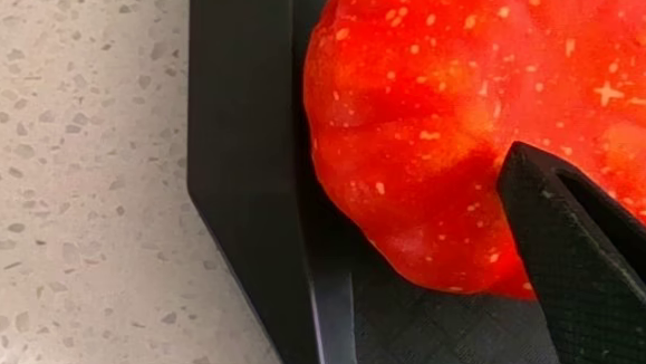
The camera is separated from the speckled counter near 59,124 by 20.9 centimetres.
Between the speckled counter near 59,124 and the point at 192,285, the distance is 6.5 centimetres.
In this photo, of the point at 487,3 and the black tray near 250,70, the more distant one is the black tray near 250,70.
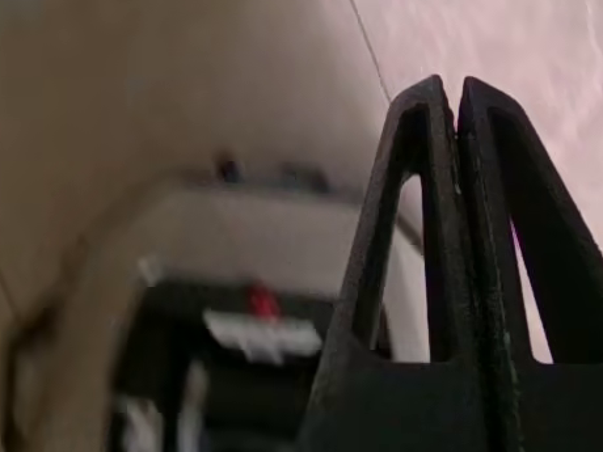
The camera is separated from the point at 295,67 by 111.0 centimetres.
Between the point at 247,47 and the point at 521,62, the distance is 36.2 centimetres.
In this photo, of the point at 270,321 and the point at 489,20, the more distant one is the point at 489,20.
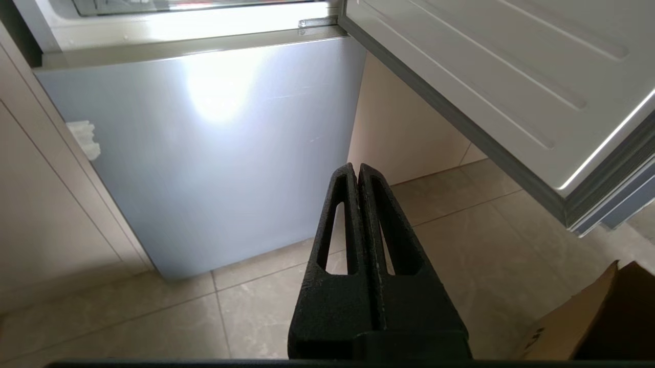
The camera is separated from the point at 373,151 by 114.4 centimetres.
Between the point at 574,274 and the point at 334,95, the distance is 121.6 centimetres.
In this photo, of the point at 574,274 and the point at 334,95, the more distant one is the point at 574,274.
